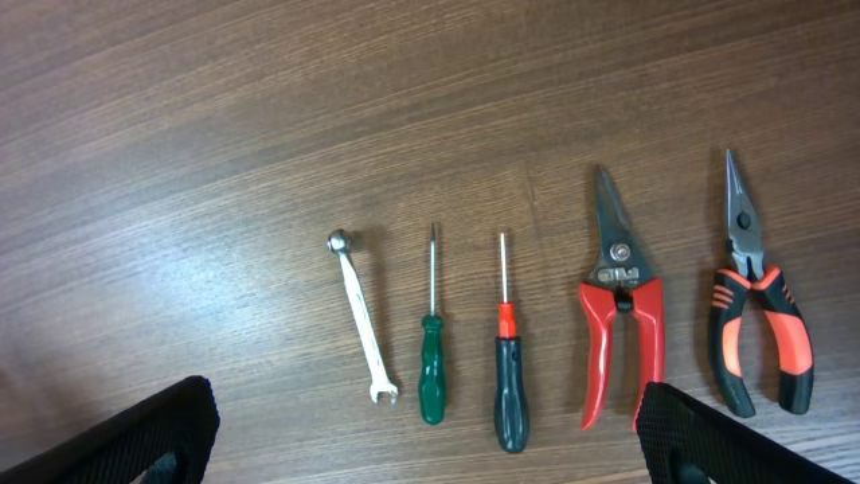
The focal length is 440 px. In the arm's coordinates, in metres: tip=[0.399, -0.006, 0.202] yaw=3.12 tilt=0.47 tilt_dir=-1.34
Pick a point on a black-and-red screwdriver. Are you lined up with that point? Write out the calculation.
Black-and-red screwdriver: pixel (512, 408)
Where the gripper would land: (466, 298)
Offset right in the picture ~ 0.031 m
Offset up in the picture ~ -0.068 m
Picture right, in the arm's axes = (cos(yaw), sin(yaw)) = (cos(3.12), sin(3.12)) = (-1.000, 0.022)
Picture up, in the arm's axes = (-sin(yaw), cos(yaw)) = (-0.022, -1.000)
Move = offset right * picture right + offset up * picture up = 0.031 * (-1.000, 0.022) + (-0.068) * (-0.022, -1.000) = (-0.030, 0.069) m
Target = tip + move = (0.399, -0.006) + (-0.030, 0.069) = (0.369, 0.063) m
Length of the move = sqrt((-0.030)**2 + 0.069**2) = 0.075 m
Lined up (within 0.02 m)? 0.075 >= 0.02, so no
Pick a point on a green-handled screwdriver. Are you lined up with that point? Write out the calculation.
Green-handled screwdriver: pixel (432, 383)
Where the gripper would land: (466, 298)
Offset right in the picture ~ -0.022 m
Offset up in the picture ~ -0.055 m
Picture right, in the arm's axes = (cos(yaw), sin(yaw)) = (cos(3.12), sin(3.12)) = (-1.000, 0.022)
Picture up, in the arm's axes = (-sin(yaw), cos(yaw)) = (-0.022, -1.000)
Move = offset right * picture right + offset up * picture up = -0.022 * (-1.000, 0.022) + (-0.055) * (-0.022, -1.000) = (0.023, 0.055) m
Target = tip + move = (0.399, -0.006) + (0.023, 0.055) = (0.422, 0.049) m
Length of the move = sqrt(0.023**2 + 0.055**2) = 0.060 m
Lined up (within 0.02 m)? 0.060 >= 0.02, so no
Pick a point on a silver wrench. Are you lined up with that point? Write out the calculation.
Silver wrench: pixel (339, 239)
Where the gripper would land: (466, 298)
Offset right in the picture ~ -0.083 m
Offset up in the picture ~ 0.041 m
Picture right, in the arm's axes = (cos(yaw), sin(yaw)) = (cos(3.12), sin(3.12)) = (-1.000, 0.022)
Picture up, in the arm's axes = (-sin(yaw), cos(yaw)) = (-0.022, -1.000)
Move = offset right * picture right + offset up * picture up = -0.083 * (-1.000, 0.022) + 0.041 * (-0.022, -1.000) = (0.082, -0.043) m
Target = tip + move = (0.399, -0.006) + (0.082, -0.043) = (0.481, -0.049) m
Length of the move = sqrt(0.082**2 + (-0.043)**2) = 0.093 m
Lined up (within 0.02 m)? 0.093 >= 0.02, so no
